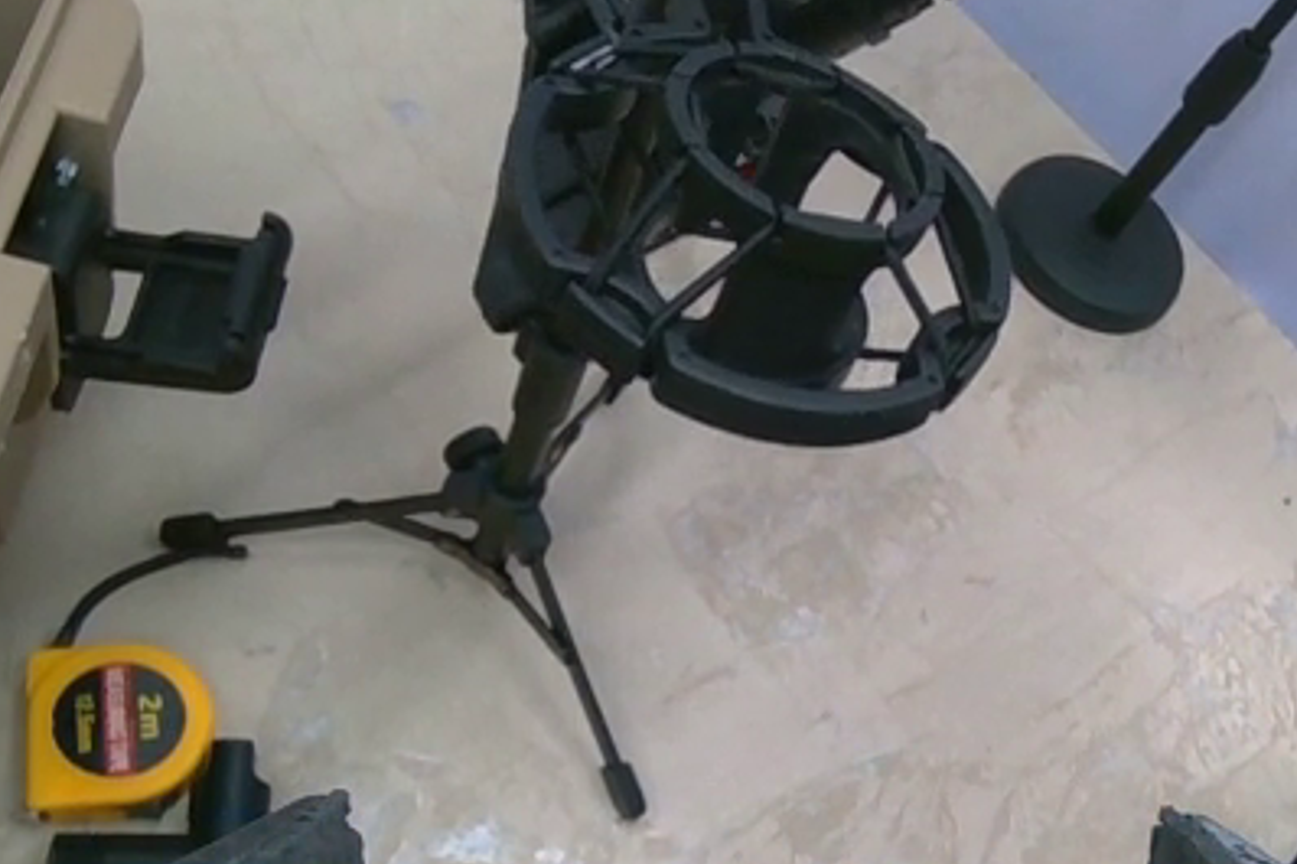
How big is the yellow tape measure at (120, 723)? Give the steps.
Real size ≈ 5.6 cm
Endpoints: (120, 647), (120, 813)
Size in the image = 813 - 647 = 166 px
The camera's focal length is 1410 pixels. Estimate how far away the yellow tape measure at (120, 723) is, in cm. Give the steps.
Distance from the camera = focal length * real size / size in the image = 1410 * 5.6 / 166 = 47.6 cm
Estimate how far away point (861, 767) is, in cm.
57.3
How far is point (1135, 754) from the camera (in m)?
0.63
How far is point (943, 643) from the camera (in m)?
0.61
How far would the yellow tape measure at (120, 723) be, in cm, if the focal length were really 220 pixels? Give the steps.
Distance from the camera = focal length * real size / size in the image = 220 * 5.6 / 166 = 7.4 cm
